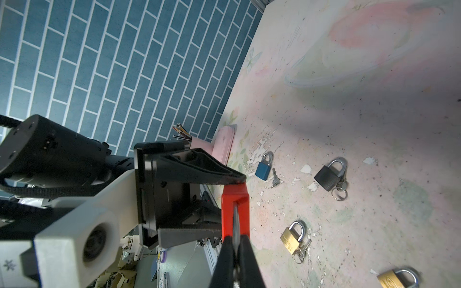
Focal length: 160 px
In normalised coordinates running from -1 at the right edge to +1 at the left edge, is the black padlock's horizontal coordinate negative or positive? Negative.
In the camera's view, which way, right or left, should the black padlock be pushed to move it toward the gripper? Left.
